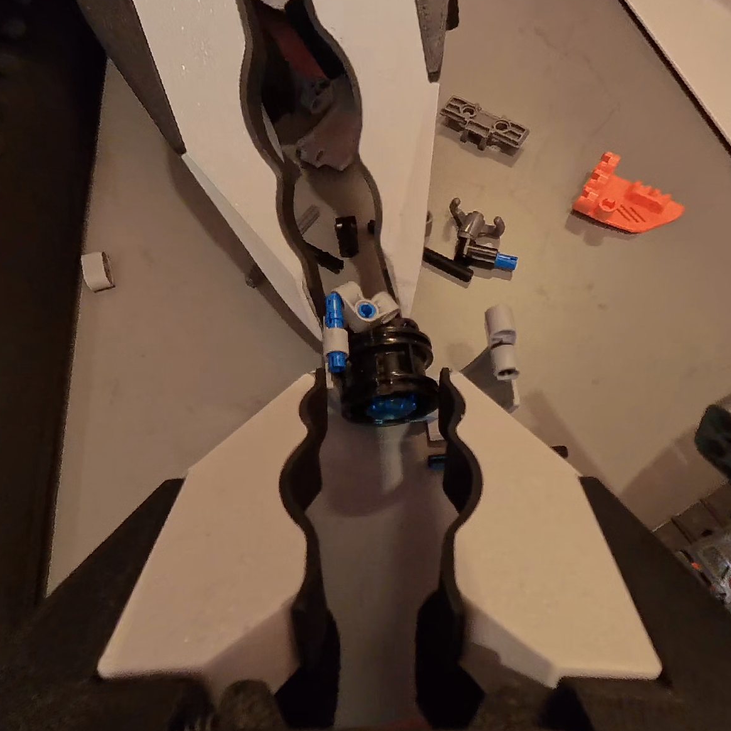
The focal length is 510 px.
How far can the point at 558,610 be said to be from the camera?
0.07 meters

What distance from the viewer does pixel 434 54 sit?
13.7 centimetres

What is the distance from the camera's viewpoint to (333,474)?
0.17 meters

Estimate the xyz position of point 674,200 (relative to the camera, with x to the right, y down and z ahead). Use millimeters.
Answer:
(128, -66, 214)

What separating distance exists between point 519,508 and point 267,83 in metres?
0.20

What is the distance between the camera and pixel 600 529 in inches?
3.08

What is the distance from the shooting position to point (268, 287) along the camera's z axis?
0.670 feet

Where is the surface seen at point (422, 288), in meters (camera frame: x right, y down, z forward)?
(0.023, -0.028, 0.201)

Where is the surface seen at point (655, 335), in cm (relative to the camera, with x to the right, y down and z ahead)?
(10.8, -1.0, 18.7)

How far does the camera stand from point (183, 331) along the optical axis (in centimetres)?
19.7

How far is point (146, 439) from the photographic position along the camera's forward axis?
178mm

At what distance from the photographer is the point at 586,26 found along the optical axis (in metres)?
0.26

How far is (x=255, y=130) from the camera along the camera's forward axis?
0.478 feet
